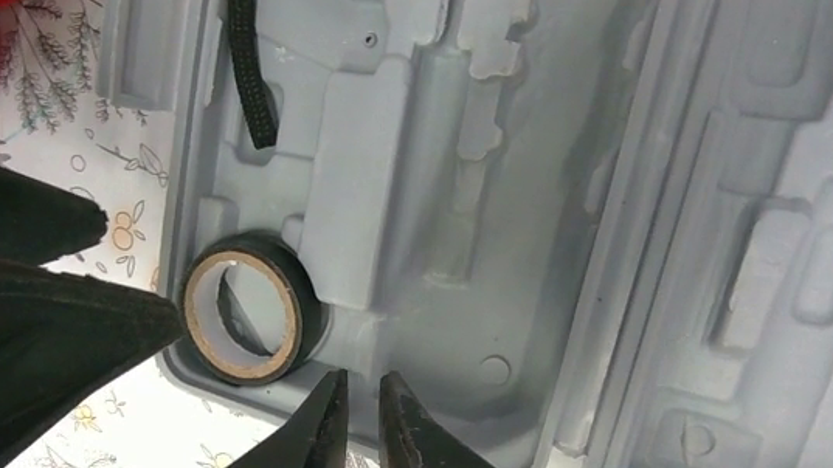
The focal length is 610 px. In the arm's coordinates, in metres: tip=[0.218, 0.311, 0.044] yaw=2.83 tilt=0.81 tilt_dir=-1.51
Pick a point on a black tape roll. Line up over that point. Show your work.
Black tape roll: pixel (233, 361)
Going straight down, the gripper lands at: (401, 360)
Offset right in the image ~ -0.049 m
Offset up in the image ~ -0.001 m
Image right, in the arm's axes = (cos(yaw), sin(yaw)) = (cos(2.83), sin(2.83)) = (-0.952, 0.307)
Image up, in the arm's axes = (-sin(yaw), cos(yaw)) = (-0.307, -0.952)
Move = offset right * image right + offset up * image up = -0.049 * (-0.952, 0.307) + (-0.001) * (-0.307, -0.952) = (0.047, -0.014) m
Goal = tip + move = (0.218, 0.311) + (0.047, -0.014) = (0.265, 0.297) m
Distance to move = sqrt(0.047**2 + (-0.014)**2) = 0.049 m
Lined up before moving (within 0.02 m)? 0.049 >= 0.02, so no
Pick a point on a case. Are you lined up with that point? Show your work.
Case: pixel (557, 175)
Going straight down, the gripper lands at: (401, 360)
Offset right in the image ~ 0.042 m
Offset up in the image ~ 0.051 m
Image right, in the arm's axes = (cos(yaw), sin(yaw)) = (cos(2.83), sin(2.83)) = (-0.952, 0.307)
Image up, in the arm's axes = (-sin(yaw), cos(yaw)) = (-0.307, -0.952)
Move = offset right * image right + offset up * image up = 0.042 * (-0.952, 0.307) + 0.051 * (-0.307, -0.952) = (-0.056, -0.036) m
Goal = tip + move = (0.218, 0.311) + (-0.056, -0.036) = (0.162, 0.275) m
Distance to move = sqrt((-0.056)**2 + (-0.036)**2) = 0.067 m
Lined up (within 0.02 m)? 0.067 >= 0.02, so no
